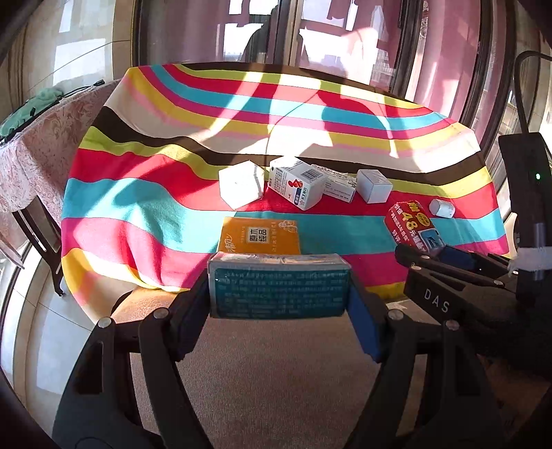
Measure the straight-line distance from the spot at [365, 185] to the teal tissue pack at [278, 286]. about 24.5 cm
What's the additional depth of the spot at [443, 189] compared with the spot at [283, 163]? about 11.1 cm
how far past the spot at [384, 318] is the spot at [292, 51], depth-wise about 43.5 cm
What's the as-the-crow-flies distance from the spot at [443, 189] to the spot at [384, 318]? about 46.6 cm
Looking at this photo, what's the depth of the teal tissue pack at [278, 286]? about 9.4 cm
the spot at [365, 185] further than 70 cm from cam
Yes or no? no
